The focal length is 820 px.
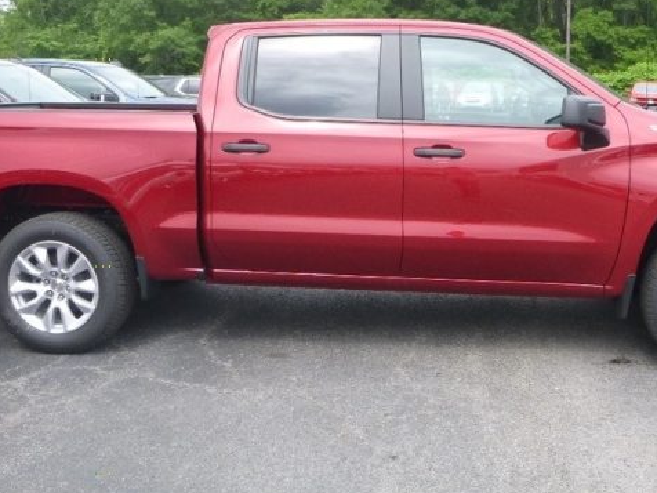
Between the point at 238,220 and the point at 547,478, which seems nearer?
the point at 547,478

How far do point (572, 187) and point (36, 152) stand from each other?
3039 mm

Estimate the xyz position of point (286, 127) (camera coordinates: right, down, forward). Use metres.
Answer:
(-0.24, -0.67, 4.63)

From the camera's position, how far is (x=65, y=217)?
497cm

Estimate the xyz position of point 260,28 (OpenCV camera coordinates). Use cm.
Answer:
(-41, -131, 488)

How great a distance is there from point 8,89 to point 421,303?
472 cm

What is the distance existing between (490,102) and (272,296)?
238 centimetres

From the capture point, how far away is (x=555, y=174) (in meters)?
4.40

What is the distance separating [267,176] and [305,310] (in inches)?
55.6

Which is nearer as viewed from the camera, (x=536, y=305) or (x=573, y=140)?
(x=573, y=140)

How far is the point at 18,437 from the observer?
3.88 meters

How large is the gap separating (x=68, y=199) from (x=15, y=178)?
1.16ft

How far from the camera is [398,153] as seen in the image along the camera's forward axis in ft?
14.8

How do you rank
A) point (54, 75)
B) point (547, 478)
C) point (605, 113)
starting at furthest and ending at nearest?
point (54, 75) → point (605, 113) → point (547, 478)

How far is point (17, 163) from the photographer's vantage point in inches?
190

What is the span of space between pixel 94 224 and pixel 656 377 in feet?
10.8

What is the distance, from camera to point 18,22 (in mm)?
67161

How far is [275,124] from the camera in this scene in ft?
15.3

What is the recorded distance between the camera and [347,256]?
4685 mm

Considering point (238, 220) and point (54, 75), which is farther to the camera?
point (54, 75)

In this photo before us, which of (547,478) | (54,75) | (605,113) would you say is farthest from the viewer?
(54,75)

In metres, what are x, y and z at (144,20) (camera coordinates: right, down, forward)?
(-11.38, -14.02, 50.80)

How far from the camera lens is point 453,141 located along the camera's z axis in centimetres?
447
